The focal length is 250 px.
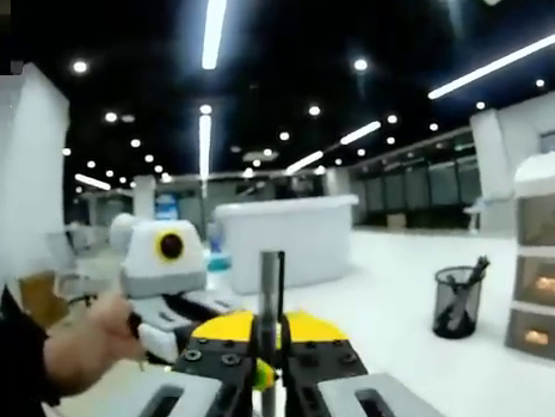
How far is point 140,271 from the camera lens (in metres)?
0.178

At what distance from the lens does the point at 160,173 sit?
18.511 feet

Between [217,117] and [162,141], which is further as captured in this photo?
[162,141]

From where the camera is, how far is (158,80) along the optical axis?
2766 millimetres

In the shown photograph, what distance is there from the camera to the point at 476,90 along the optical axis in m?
3.174

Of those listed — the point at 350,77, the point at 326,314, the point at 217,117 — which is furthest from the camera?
the point at 217,117

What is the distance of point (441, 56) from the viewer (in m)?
2.442

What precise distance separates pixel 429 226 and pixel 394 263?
486.3cm

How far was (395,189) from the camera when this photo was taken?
5301mm

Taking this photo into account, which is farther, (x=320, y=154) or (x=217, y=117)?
(x=320, y=154)

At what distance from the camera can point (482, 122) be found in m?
3.609

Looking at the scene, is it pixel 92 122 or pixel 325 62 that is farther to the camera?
pixel 92 122

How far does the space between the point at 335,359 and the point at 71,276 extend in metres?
2.541

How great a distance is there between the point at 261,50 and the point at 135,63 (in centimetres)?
155.4

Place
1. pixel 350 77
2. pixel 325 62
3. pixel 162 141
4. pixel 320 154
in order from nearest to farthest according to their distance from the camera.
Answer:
1. pixel 325 62
2. pixel 350 77
3. pixel 162 141
4. pixel 320 154

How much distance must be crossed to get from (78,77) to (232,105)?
246.0 centimetres

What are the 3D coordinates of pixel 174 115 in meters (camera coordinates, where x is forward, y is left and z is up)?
(3.830, 1.742, 1.564)

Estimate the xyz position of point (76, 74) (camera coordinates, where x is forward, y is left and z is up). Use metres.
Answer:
(2.105, 2.547, 1.655)

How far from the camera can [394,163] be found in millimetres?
5331

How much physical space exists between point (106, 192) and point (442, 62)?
7381 mm

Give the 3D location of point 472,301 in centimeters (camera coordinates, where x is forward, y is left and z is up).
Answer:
(27.1, -28.5, -14.1)

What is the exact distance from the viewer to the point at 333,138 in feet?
17.566

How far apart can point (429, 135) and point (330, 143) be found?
2293 mm
